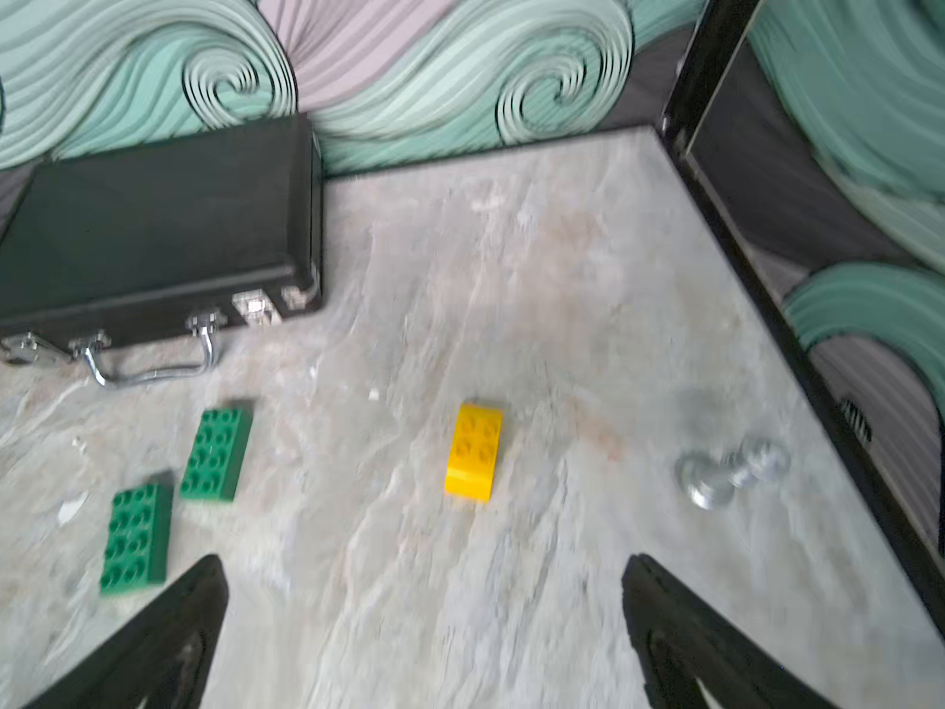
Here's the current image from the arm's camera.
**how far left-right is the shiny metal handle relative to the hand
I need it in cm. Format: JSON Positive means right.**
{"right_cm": -23.8}

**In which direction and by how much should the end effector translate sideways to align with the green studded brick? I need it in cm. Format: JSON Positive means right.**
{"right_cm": -15.2}

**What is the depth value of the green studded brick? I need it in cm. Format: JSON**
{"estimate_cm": 29.6}

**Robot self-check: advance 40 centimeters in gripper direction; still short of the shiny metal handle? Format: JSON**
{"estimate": false}

